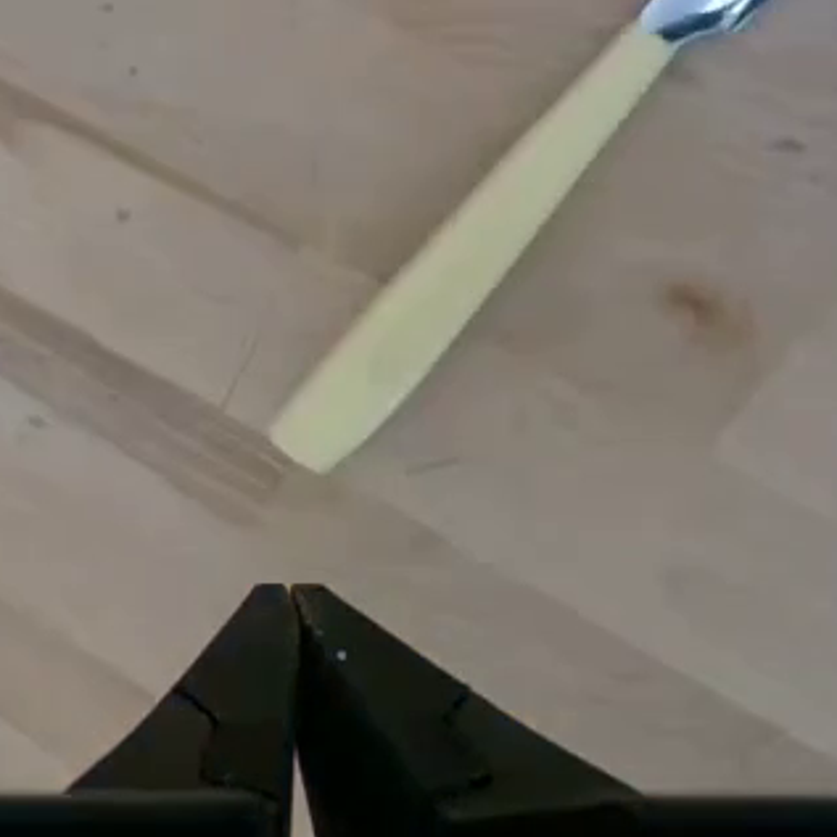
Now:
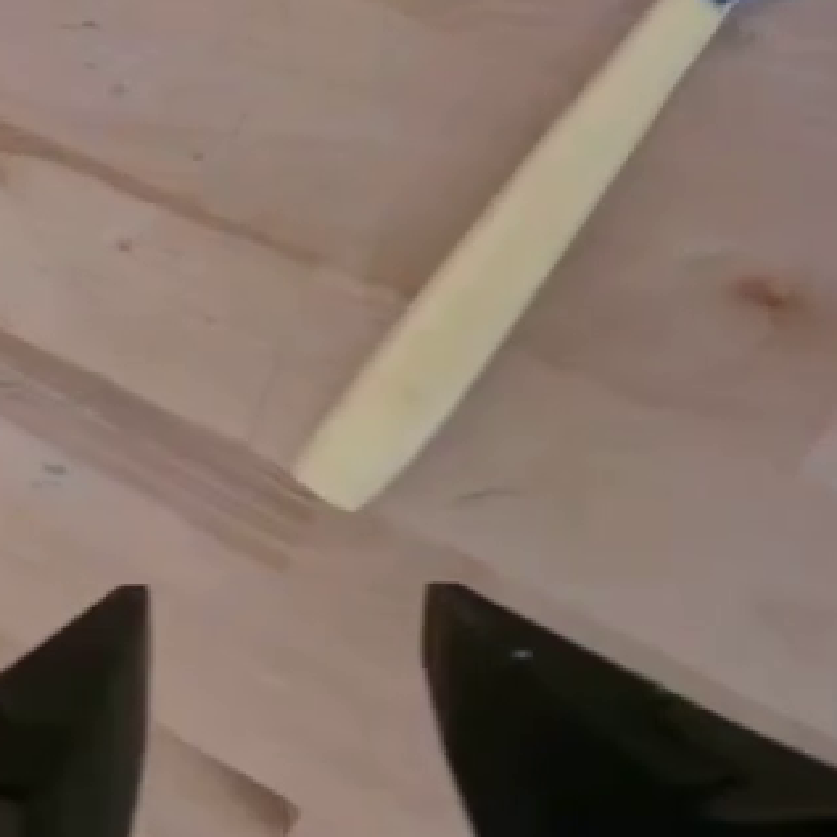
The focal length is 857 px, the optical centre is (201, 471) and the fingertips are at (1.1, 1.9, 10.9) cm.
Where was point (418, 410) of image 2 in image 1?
[384, 386]
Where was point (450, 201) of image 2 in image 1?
[423, 199]
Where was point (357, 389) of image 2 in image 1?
[330, 363]
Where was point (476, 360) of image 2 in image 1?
[439, 343]
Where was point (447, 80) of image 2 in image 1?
[429, 89]
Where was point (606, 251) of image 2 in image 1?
[559, 253]
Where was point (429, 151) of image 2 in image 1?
[408, 152]
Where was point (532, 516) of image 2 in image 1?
[479, 485]
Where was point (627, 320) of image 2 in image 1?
[573, 315]
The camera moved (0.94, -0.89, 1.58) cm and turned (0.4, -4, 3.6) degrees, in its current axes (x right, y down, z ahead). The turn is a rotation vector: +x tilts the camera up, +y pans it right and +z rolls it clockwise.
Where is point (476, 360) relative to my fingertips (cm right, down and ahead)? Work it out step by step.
Same point in image 1: (439, 343)
Lens distortion: small
Without the rotation = (439, 343) rotated by (-0.4, 4, -3.6) degrees = (496, 329)
Parallax in y = 329 - 360 = -31 px
Pixels from centre = 329 - 471 = -142 px
Depth = (focal length × move down - pixels from centre × move ahead) / parallax = (857 × (-0.89) - (-142) × 1.58) / (-31) = (-762.73 - (-224.36)) / (-31) = -538.37 / (-31) = 17.4 cm
Right of the camera = (x - centre x) × depth / focal length = (476 - 201) × 17.4 / 857 = 5.6 cm
Down from the camera = (y - centre y) × depth / focal length = (360 - 471) × 17.4 / 857 = -2.3 cm
Offset = (right, down, depth) - fingertips = (5.6, -2.3, 17.4) - (1.1, 1.9, 10.9) = (4.5, -4.2, 6.5) cm
Between the fingers? no
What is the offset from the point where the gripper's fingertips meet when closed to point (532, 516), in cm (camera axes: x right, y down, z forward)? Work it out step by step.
Same point in image 1: (479, 485)
Lens distortion: small
Without the rotation = (479, 485) rotated by (-0.4, 4, -3.6) degrees = (547, 472)
Parallax in y = 472 - 516 = -44 px
Pixels from centre = 472 - 471 = 1 px
Depth = (focal length × move down - pixels from centre × move ahead) / parallax = (857 × (-0.89) - 1 × 1.58) / (-44) = (-762.73 - 1.58) / (-44) = -764.31 / (-44) = 17.4 cm
Right of the camera = (x - centre x) × depth / focal length = (532 - 201) × 17.4 / 857 = 6.7 cm
Down from the camera = (y - centre y) × depth / focal length = (516 - 471) × 17.4 / 857 = 0.9 cm
Offset = (right, down, depth) - fingertips = (6.7, 0.9, 17.4) - (1.1, 1.9, 10.9) = (5.6, -1.0, 6.5) cm
Between the fingers? no
